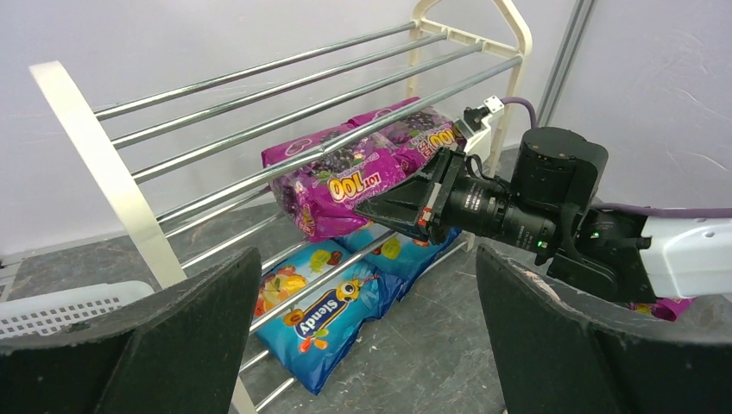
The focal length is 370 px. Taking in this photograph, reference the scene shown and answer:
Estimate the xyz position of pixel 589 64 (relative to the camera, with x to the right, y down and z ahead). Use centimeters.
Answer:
(47.0, -31.3, 80.1)

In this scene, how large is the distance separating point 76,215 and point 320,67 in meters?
0.512

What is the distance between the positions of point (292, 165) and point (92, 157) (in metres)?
0.118

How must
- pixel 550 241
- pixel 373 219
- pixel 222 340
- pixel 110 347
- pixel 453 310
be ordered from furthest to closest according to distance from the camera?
pixel 453 310 → pixel 373 219 → pixel 550 241 → pixel 222 340 → pixel 110 347

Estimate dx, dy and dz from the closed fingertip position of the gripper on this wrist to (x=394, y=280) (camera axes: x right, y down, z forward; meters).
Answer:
(0.035, 0.087, 0.400)

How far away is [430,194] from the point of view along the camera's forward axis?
378 millimetres

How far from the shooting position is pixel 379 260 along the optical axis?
0.589 m

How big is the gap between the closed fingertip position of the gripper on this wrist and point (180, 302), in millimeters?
74

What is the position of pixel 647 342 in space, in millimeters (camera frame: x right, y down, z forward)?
(42, 21, 57)

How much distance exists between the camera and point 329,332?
49.4cm

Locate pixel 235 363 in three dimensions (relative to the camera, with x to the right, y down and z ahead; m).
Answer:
(-0.044, 0.050, 0.121)

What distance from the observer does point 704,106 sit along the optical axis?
0.622 meters

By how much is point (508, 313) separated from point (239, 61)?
0.621 m

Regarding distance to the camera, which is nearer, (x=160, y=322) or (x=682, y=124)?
(x=160, y=322)

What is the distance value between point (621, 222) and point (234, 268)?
32.6 cm

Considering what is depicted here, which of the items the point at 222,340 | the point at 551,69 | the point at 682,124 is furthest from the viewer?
the point at 551,69

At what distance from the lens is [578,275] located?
1.092ft

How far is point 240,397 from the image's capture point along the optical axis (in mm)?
405

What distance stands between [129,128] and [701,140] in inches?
38.01

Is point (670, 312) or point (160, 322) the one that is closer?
point (160, 322)

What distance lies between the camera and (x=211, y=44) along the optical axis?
1.895ft

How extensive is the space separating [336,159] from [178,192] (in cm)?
42.4

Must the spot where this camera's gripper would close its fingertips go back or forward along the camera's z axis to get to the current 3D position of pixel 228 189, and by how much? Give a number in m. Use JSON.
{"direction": "forward", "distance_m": 0.102}

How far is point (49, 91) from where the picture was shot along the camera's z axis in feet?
0.699

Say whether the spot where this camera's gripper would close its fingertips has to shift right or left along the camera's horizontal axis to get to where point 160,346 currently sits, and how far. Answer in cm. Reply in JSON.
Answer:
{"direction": "left", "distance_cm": 4.3}

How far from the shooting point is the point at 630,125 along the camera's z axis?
0.748 m

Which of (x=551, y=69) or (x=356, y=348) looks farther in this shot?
(x=551, y=69)
